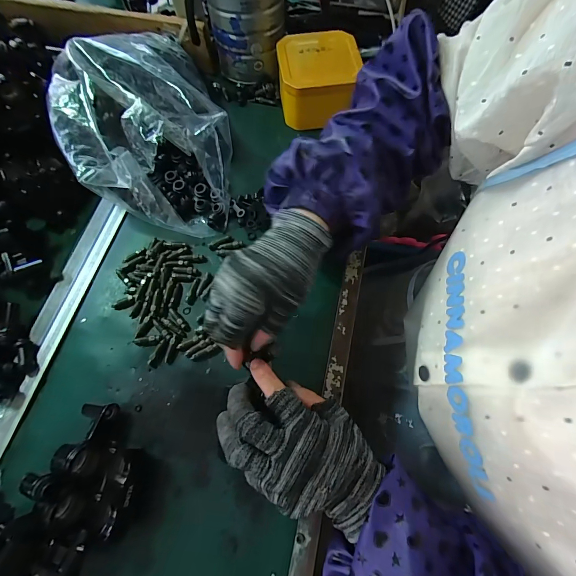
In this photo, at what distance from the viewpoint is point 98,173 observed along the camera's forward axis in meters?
0.34

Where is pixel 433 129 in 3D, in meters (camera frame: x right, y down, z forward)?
(0.119, -0.129, 0.264)

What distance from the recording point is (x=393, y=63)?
0.26 m

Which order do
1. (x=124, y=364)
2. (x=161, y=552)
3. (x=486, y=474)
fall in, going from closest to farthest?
(x=486, y=474) < (x=161, y=552) < (x=124, y=364)

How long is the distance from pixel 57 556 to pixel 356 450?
0.768 ft

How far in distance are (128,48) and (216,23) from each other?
12.1cm

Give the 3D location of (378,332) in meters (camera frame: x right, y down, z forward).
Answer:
(0.106, 0.052, 0.378)

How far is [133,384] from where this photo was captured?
316 millimetres

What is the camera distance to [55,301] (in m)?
0.35

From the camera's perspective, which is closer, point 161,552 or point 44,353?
point 161,552

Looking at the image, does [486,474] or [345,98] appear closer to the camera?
[486,474]

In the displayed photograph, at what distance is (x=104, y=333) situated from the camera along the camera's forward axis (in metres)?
0.34

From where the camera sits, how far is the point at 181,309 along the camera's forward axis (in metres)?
0.35

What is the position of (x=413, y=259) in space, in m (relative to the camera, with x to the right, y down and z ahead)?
(0.193, -0.044, 0.498)

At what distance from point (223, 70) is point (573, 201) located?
0.47m

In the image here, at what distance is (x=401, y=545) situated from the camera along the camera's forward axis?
0.21 metres

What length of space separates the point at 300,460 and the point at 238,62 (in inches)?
19.24

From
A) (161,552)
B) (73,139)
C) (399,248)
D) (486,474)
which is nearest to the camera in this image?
(486,474)

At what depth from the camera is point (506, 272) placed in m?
0.20

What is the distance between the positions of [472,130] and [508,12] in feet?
0.22

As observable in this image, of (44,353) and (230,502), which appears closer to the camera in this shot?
(230,502)

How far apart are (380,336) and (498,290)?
0.18 meters

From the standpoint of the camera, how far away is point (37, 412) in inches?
12.07
